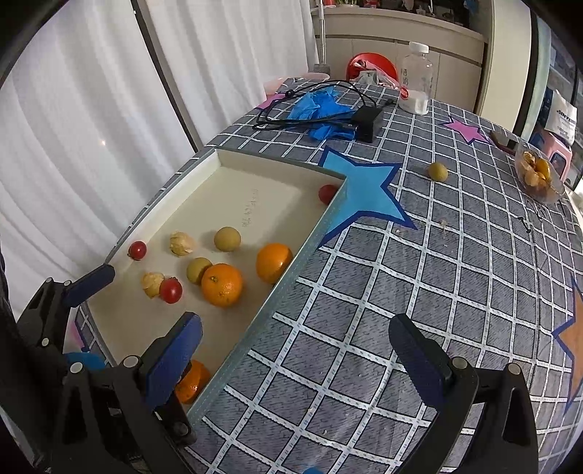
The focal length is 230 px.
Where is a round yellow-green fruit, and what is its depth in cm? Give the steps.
Position in the image: (227, 239)
Endpoints: (227, 226), (227, 251)
Size in pixels = 251 - 226 = 25 px
Actual size ≈ 2.5 cm
Depth = focal length * actual size / size in pixels = 230 * 2.5 / 25 = 23.0 cm
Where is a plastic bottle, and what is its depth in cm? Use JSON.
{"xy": [419, 86], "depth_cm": 30.3}
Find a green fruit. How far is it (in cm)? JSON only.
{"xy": [197, 267], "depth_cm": 19.6}
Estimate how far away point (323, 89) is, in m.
0.413
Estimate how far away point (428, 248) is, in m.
0.200
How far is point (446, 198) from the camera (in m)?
0.231
